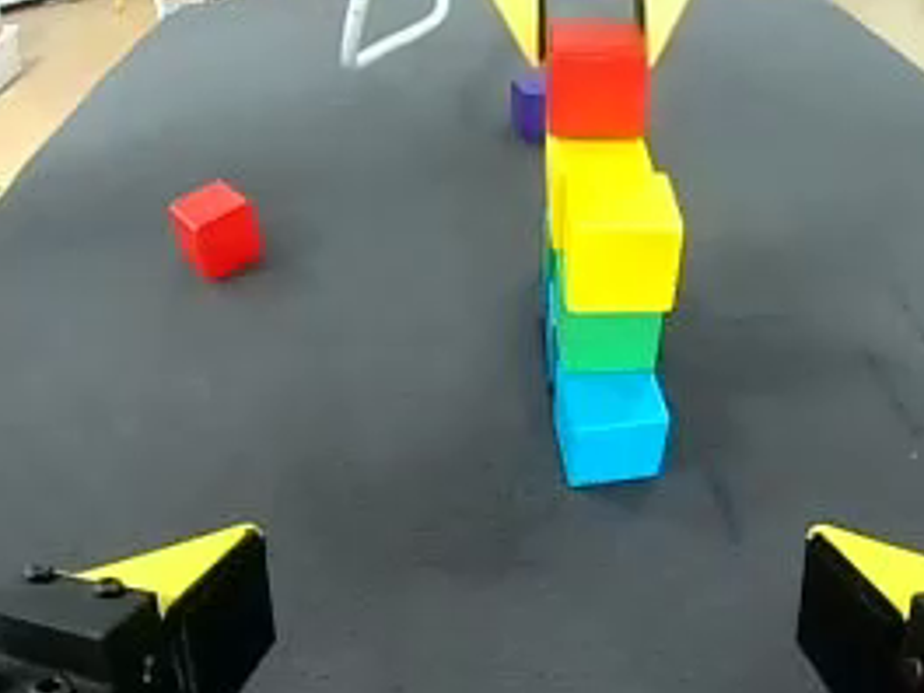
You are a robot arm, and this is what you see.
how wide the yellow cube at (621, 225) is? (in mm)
Around 30 millimeters across.
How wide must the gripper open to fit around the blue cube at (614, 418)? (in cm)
Around 3.3 centimeters, I'd say.
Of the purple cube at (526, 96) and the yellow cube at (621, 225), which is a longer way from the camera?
The purple cube is the farther one.
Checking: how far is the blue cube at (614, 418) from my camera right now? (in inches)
I'd say 8.6 inches.
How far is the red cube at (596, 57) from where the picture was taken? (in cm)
21.4 centimeters from the camera.
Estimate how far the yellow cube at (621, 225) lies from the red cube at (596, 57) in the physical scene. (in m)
Around 0.056 meters, point to point.
